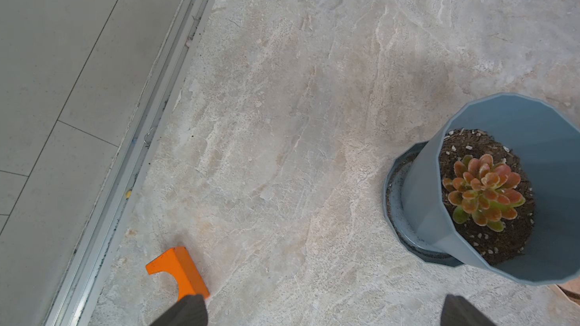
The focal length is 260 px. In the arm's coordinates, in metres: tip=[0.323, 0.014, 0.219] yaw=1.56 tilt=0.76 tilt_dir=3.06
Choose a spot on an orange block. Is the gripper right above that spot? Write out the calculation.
Orange block: pixel (173, 262)
Where the gripper would land: (313, 259)
Offset right in the image ≈ -0.138 m
Offset up in the image ≈ 0.002 m
Image right, in the arm's axes = (cos(yaw), sin(yaw)) = (cos(1.56), sin(1.56)) = (0.011, 1.000)
Image up, in the arm's axes = (-sin(yaw), cos(yaw)) = (-1.000, 0.011)
Move = offset right × image right + offset up × image up = -0.138 × (0.011, 1.000) + 0.002 × (-1.000, 0.011) = (-0.004, -0.138) m
New position = tip + move = (0.323, 0.014) + (-0.004, -0.138) = (0.319, -0.124) m
Length of the move = √((-0.004)² + (-0.138)²) = 0.138 m
Lined up (within 0.02 m)? 0.138 ≥ 0.02, so no
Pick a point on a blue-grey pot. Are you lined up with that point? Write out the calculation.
Blue-grey pot: pixel (560, 160)
Where the gripper would land: (313, 259)
Offset right in the image ≈ 0.217 m
Offset up in the image ≈ 0.081 m
Image right, in the arm's axes = (cos(yaw), sin(yaw)) = (cos(1.56), sin(1.56)) = (0.011, 1.000)
Image up, in the arm's axes = (-sin(yaw), cos(yaw)) = (-1.000, 0.011)
Move = offset right × image right + offset up × image up = 0.217 × (0.011, 1.000) + 0.081 × (-1.000, 0.011) = (-0.079, 0.218) m
New position = tip + move = (0.323, 0.014) + (-0.079, 0.218) = (0.244, 0.232) m
Length of the move = √((-0.079)² + 0.218²) = 0.232 m
Lined up (within 0.02 m)? 0.232 ≥ 0.02, so no
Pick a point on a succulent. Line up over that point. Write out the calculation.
Succulent: pixel (483, 195)
Where the gripper would land: (313, 259)
Offset right in the image ≈ 0.145 m
Offset up in the image ≈ 0.054 m
Image right, in the arm's axes = (cos(yaw), sin(yaw)) = (cos(1.56), sin(1.56)) = (0.011, 1.000)
Image up, in the arm's axes = (-sin(yaw), cos(yaw)) = (-1.000, 0.011)
Move = offset right × image right + offset up × image up = 0.145 × (0.011, 1.000) + 0.054 × (-1.000, 0.011) = (-0.052, 0.146) m
New position = tip + move = (0.323, 0.014) + (-0.052, 0.146) = (0.271, 0.160) m
Length of the move = √((-0.052)² + 0.146²) = 0.155 m
Lined up to begin with (within 0.02 m)? 0.155 ≥ 0.02, so no
